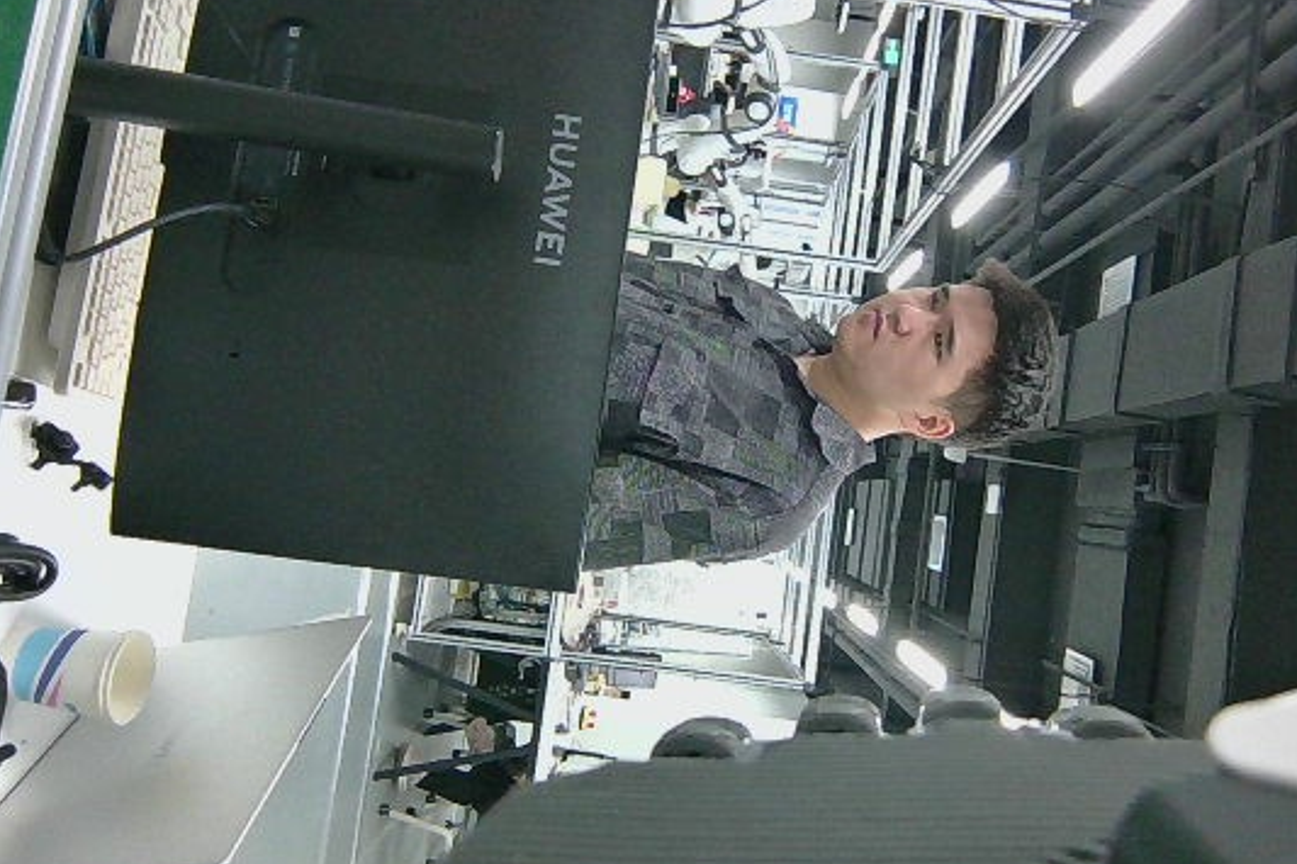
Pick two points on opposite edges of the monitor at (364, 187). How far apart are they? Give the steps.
True size ≈ 32.1 cm
Edges: (163, 160), (626, 224)
Apparent size = √((626 − 163)² + (224 − 160)²) = 467 px
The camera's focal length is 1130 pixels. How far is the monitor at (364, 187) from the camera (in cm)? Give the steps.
Depth = focal length × true size / apparent size = 1130 × 32.1 / 467 = 77.7 cm
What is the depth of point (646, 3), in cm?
79.6
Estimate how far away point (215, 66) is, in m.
0.79
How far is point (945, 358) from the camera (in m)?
1.18
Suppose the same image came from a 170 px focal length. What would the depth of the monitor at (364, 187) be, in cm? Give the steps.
Depth = focal length × true size / apparent size = 170 × 32.1 / 467 = 11.7 cm
